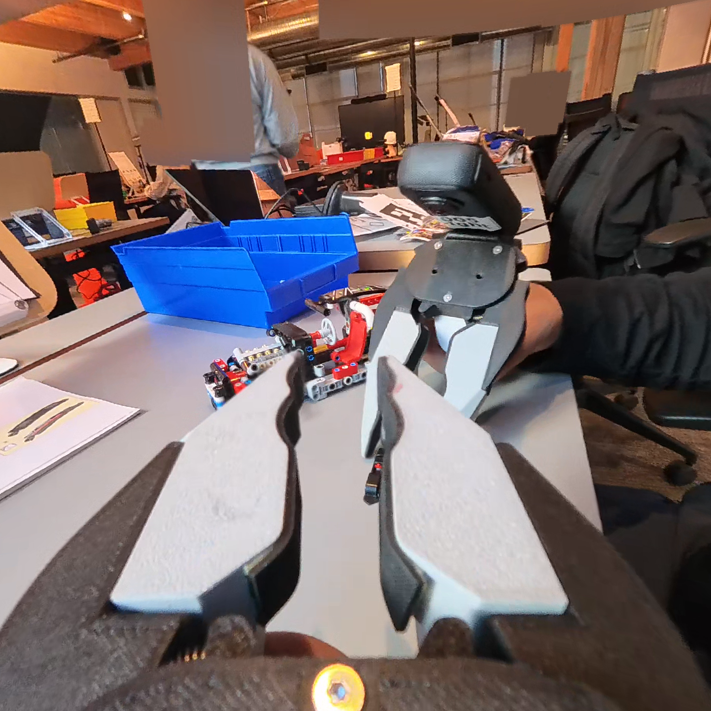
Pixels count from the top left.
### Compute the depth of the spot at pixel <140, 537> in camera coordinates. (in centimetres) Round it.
The distance from the camera to the spot at pixel <140, 537> is 7 centimetres.

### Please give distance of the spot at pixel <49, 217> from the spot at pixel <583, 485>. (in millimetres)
In the real scene, the spot at pixel <49, 217> and the spot at pixel <583, 485> are separated by 2313 millimetres, point to point.

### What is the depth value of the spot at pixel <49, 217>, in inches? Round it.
The spot at pixel <49, 217> has a depth from the camera of 74 inches.

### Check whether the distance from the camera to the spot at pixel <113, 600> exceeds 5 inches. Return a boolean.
false

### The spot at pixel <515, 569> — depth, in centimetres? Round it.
The z-distance from the camera to the spot at pixel <515, 569> is 7 centimetres.

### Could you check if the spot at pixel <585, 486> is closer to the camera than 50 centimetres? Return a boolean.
true

